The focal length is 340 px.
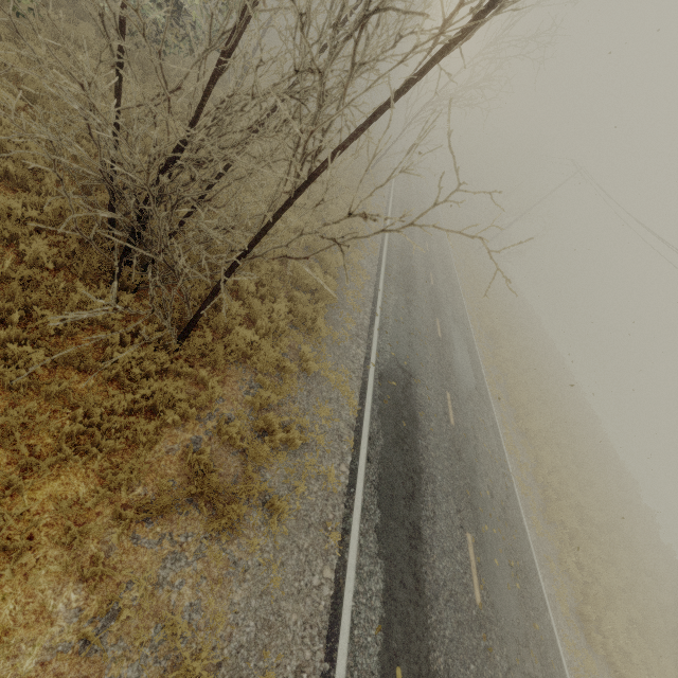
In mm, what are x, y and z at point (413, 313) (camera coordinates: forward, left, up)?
(14836, -3269, 1136)

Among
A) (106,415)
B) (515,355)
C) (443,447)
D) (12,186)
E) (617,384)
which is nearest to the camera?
(106,415)

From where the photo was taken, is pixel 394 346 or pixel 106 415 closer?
pixel 106 415

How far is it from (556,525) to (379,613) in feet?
35.9

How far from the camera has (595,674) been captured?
29.9ft

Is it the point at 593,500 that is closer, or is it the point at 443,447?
the point at 443,447

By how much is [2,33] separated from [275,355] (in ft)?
31.7

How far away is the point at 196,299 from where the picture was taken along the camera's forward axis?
7273 mm

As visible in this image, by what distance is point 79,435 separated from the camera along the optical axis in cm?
476

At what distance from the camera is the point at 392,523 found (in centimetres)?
720

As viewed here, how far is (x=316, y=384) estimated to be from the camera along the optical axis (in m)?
8.38

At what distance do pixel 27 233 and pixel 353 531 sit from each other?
7.76m

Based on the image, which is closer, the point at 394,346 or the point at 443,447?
the point at 443,447

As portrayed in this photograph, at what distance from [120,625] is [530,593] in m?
10.0

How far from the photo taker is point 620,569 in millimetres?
14477

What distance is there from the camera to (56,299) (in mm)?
5082

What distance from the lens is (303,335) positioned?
30.0 feet

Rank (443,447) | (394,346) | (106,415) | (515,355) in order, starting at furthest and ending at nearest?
1. (515,355)
2. (394,346)
3. (443,447)
4. (106,415)

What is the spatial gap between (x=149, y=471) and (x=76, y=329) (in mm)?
2512

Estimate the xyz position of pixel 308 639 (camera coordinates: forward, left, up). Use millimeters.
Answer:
(5066, 451, -4489)

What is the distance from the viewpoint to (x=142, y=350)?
18.7 feet

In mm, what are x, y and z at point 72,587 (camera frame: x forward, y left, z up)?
(3855, 3030, -2825)
